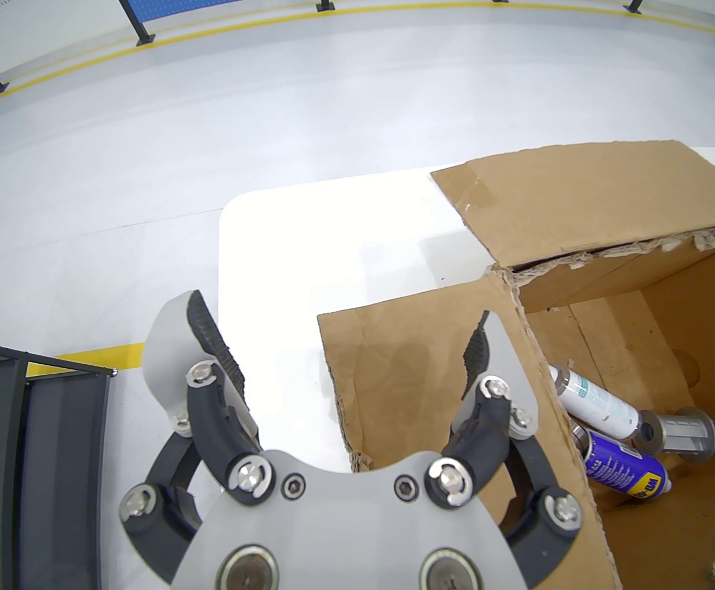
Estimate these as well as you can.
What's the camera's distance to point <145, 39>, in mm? 1819 millimetres.
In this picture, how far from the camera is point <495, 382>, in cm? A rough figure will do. Maybe 8 centimetres.
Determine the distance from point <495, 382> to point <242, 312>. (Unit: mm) About 301 millimetres apart.
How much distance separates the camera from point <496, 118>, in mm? I'd estimate 1411 millimetres.
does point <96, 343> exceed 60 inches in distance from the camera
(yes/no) no
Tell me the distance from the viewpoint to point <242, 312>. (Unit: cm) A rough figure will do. I'd estimate 33 centimetres.
